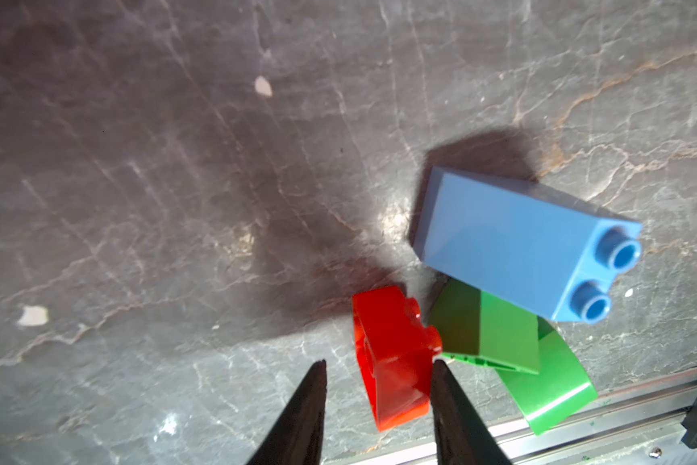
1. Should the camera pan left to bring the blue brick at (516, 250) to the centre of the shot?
No.
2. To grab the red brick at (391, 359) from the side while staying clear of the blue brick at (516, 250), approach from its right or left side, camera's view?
Left.
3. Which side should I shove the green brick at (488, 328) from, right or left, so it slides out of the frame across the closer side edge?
Left.
